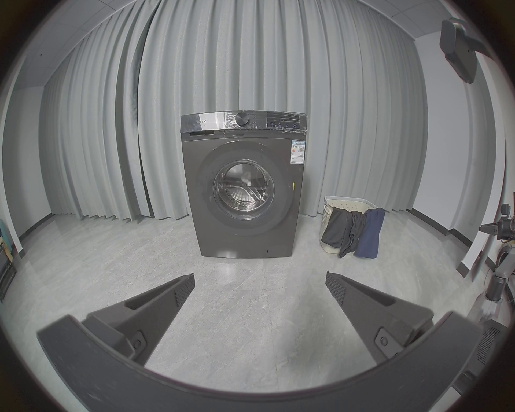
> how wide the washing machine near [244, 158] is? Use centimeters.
approx. 58.0 cm
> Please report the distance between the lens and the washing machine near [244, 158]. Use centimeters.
approx. 61.9 cm
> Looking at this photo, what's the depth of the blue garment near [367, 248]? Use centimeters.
approx. 72.9 cm
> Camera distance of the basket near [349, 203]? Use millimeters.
approx. 962 mm
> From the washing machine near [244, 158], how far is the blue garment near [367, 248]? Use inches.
approx. 36.1 in
